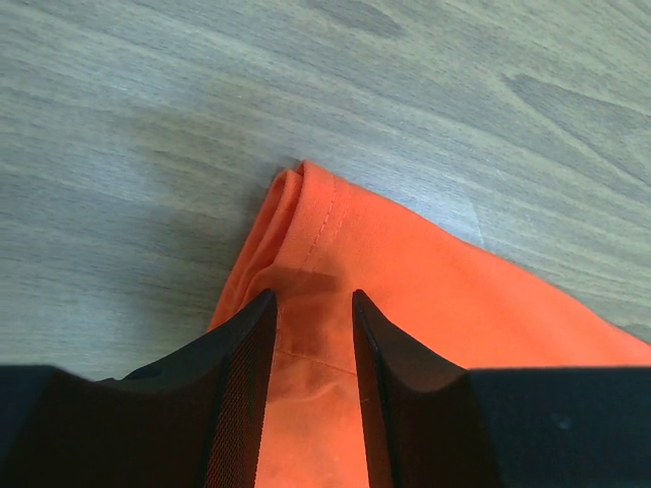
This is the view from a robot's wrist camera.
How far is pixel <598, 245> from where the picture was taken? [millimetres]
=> Roughly 204 millimetres.
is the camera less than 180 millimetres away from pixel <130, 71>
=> Yes.
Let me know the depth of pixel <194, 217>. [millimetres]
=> Roughly 140 millimetres.
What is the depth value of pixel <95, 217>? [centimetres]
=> Roughly 13.0 centimetres.
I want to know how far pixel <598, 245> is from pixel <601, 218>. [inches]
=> Roughly 0.6 inches.
